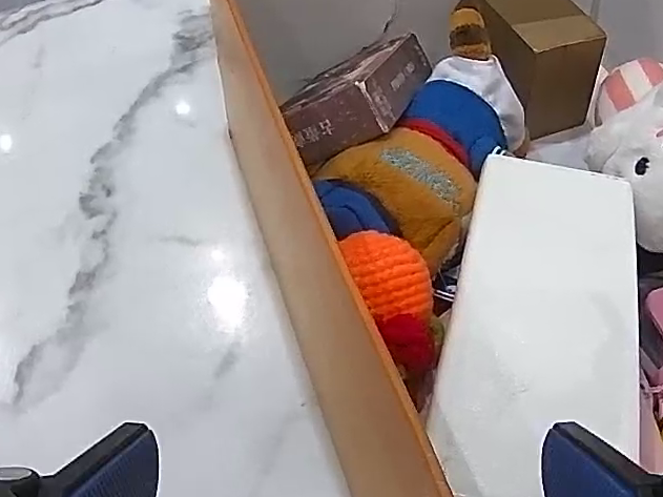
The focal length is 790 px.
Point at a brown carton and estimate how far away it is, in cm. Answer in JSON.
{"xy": [541, 50], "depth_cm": 34.7}
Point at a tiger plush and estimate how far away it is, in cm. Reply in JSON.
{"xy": [421, 167], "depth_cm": 30.0}
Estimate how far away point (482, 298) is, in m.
0.240
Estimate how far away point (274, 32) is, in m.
0.379
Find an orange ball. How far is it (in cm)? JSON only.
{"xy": [387, 271], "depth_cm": 25.2}
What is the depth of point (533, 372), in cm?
22.0
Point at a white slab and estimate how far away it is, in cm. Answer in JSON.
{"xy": [541, 330], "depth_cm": 23.0}
